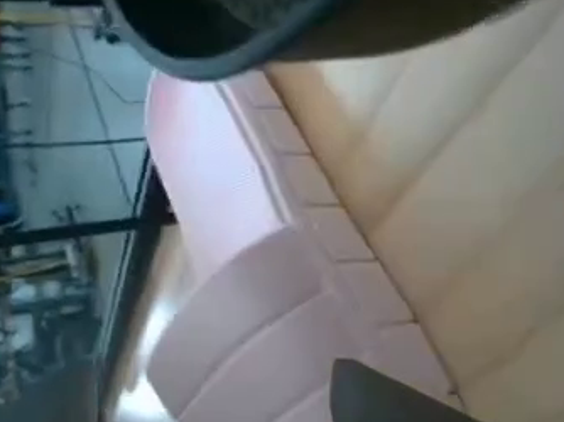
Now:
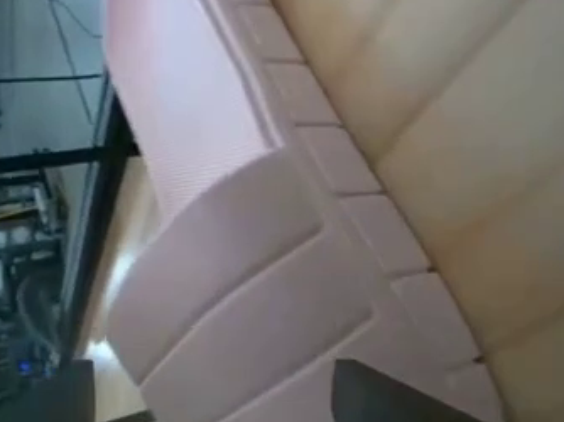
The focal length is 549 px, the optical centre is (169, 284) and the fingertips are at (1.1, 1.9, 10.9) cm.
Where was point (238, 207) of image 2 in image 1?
[257, 271]
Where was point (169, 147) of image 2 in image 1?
[202, 225]
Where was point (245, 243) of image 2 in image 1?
[263, 300]
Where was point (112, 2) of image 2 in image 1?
[154, 105]
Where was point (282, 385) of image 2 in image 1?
[293, 411]
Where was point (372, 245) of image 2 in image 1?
[364, 301]
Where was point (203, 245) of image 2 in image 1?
[229, 301]
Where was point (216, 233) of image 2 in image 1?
[240, 292]
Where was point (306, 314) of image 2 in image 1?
[310, 354]
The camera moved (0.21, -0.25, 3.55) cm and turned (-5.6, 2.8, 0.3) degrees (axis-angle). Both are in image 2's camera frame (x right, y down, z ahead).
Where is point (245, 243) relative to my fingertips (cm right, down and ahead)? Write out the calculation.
Match in image 1: (263, 300)
Lens distortion: small
With the camera's turn undone = (263, 300) rotated by (5.6, -2.8, -0.3) degrees = (236, 246)
Parallax in x = 236 − 245 = -9 px, too small to triangulate
Depth ≈ 13.1 cm
Right of the camera = (x − centre x) × depth ÷ focal length = (245 − 169) × 13.1 ÷ 549 = 1.8 cm
Down from the camera = (y − centre y) × depth ÷ focal length = (243 − 284) × 13.1 ÷ 549 = -1.0 cm
From the fingertips = (right, down, depth) − fingertips = (1.8, -1.0, 13.1) − (1.1, 1.9, 10.9) = (0.7, -2.9, 2.2) cm
Between the fingers? no
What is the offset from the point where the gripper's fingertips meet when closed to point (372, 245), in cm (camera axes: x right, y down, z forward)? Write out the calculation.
Match in image 1: (364, 301)
Lens distortion: small
With the camera's turn undone = (364, 301) rotated by (5.6, -2.8, -0.3) degrees = (335, 246)
Parallax in x = 335 − 372 = -37 px
Pixels from centre = 335 − 169 = 166 px
Depth = (focal length × move right − pixels from centre × move ahead) ÷ parallax = (549 × 0.21 − 166 × 3.55) ÷ (-37) = (115.29 − 589.3) ÷ (-37) = -474.01 ÷ (-37) = 12.8 cm
Right of the camera = (x − centre x) × depth ÷ focal length = (372 − 169) × 12.8 ÷ 549 = 4.7 cm
Down from the camera = (y − centre y) × depth ÷ focal length = (245 − 284) × 12.8 ÷ 549 = -0.9 cm
From the fingertips = (right, down, depth) − fingertips = (4.7, -0.9, 12.8) − (1.1, 1.9, 10.9) = (3.6, -2.8, 1.9) cm
Between the fingers? no
